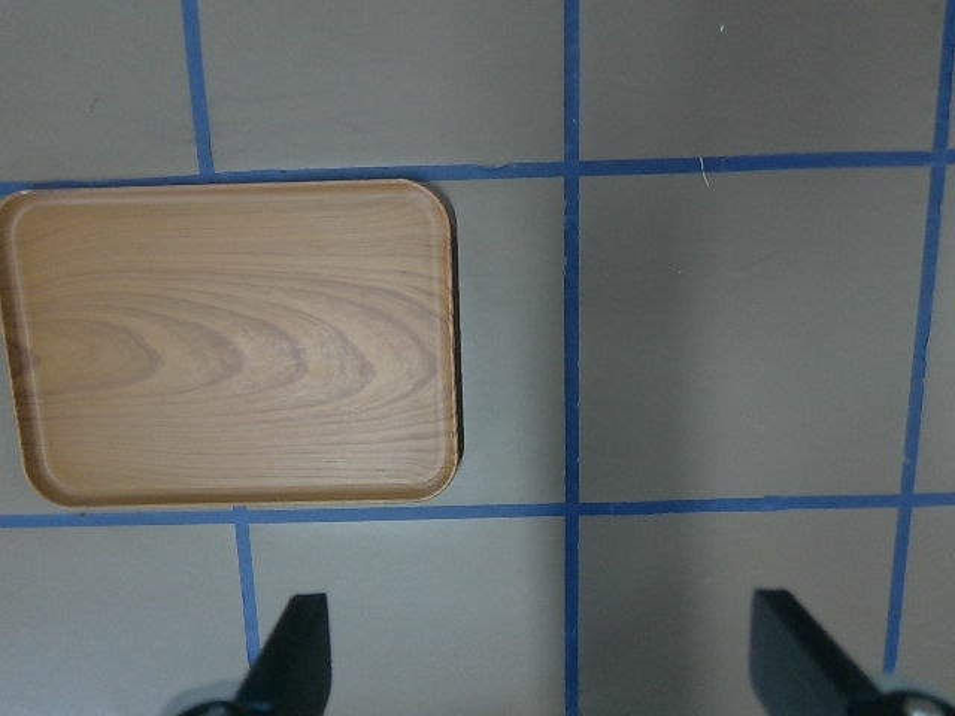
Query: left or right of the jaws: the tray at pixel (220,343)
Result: left
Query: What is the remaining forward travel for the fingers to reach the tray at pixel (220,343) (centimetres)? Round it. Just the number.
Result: 33
